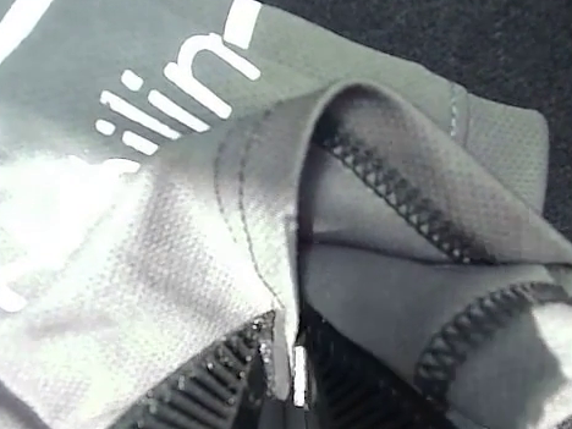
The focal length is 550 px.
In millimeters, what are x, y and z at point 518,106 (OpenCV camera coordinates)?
(55, -25, 130)

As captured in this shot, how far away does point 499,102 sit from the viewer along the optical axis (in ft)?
0.43

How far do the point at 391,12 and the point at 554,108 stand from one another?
1.76 inches

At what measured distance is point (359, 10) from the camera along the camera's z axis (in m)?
0.13

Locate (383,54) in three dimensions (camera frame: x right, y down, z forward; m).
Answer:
(0.022, -0.037, 0.129)

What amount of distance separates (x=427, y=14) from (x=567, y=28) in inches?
1.24

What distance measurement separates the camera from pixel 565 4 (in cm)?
12.2

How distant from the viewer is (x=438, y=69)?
0.427 feet

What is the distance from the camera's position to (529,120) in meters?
0.13

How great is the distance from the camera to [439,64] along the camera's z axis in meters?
0.13

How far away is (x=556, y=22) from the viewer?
12.3cm

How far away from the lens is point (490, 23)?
12.5cm

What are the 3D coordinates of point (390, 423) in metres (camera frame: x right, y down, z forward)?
(0.017, 0.035, 0.090)

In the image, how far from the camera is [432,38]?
0.13m
